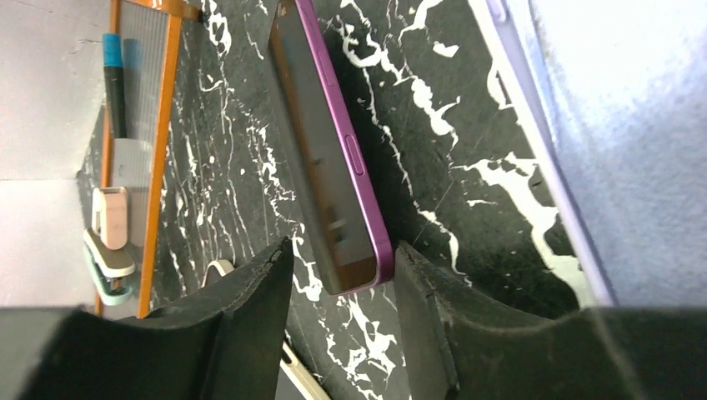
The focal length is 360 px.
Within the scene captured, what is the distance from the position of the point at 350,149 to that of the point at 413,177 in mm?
32

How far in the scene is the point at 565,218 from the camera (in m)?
0.117

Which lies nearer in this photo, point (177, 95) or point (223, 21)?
point (223, 21)

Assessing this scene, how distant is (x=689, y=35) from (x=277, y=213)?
0.651 feet

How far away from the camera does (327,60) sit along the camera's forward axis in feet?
0.510

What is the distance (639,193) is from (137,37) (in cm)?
41.2

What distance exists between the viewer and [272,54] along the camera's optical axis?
188mm

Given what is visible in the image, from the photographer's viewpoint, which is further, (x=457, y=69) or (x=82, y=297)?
(x=82, y=297)

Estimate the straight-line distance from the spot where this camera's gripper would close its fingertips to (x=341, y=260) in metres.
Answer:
0.008

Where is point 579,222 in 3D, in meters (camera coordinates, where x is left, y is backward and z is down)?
(-0.074, -0.115, 0.006)

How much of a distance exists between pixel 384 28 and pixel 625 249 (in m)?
0.128

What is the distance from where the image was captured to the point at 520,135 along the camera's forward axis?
126mm

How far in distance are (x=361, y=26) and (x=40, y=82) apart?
0.535m

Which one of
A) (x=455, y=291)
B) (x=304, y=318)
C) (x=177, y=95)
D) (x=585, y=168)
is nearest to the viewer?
(x=455, y=291)

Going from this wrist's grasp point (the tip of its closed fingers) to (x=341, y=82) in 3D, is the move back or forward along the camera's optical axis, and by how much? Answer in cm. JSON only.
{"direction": "forward", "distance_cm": 3.6}

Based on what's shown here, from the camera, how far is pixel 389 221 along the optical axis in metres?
0.169

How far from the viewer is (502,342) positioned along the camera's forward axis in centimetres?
4.5

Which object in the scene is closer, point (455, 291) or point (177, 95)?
point (455, 291)

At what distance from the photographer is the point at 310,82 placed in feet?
0.526

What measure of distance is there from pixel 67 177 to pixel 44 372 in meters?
0.848

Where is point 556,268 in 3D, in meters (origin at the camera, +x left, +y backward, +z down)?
(-0.071, -0.120, 0.022)

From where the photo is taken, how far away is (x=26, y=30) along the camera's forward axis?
1.386ft

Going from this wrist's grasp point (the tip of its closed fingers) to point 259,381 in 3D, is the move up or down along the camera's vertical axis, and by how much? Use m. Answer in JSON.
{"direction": "down", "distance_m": 0.029}

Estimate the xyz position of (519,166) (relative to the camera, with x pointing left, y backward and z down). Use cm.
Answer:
(-6.1, -12.7, -1.3)

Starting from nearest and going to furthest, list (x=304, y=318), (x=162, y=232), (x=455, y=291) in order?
(x=455, y=291)
(x=304, y=318)
(x=162, y=232)

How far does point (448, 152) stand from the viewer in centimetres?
14.6

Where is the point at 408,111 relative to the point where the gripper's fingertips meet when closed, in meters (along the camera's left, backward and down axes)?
(-0.029, -0.009, -0.058)
